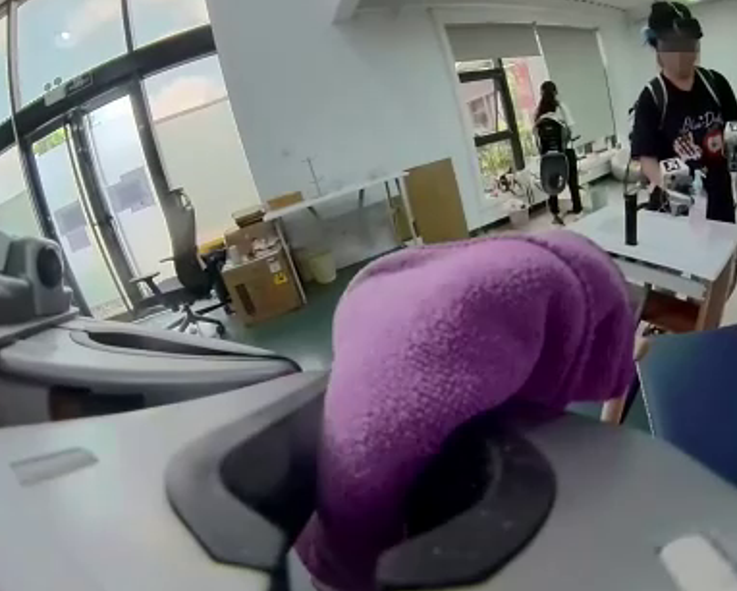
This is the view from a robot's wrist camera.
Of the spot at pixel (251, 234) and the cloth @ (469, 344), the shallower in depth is the cloth @ (469, 344).
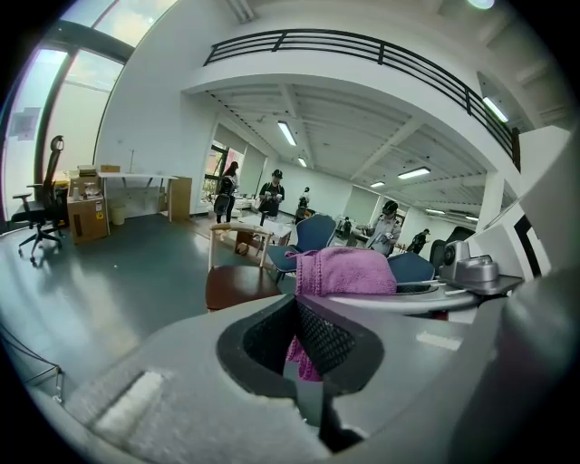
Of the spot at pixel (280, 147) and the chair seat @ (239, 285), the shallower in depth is the chair seat @ (239, 285).
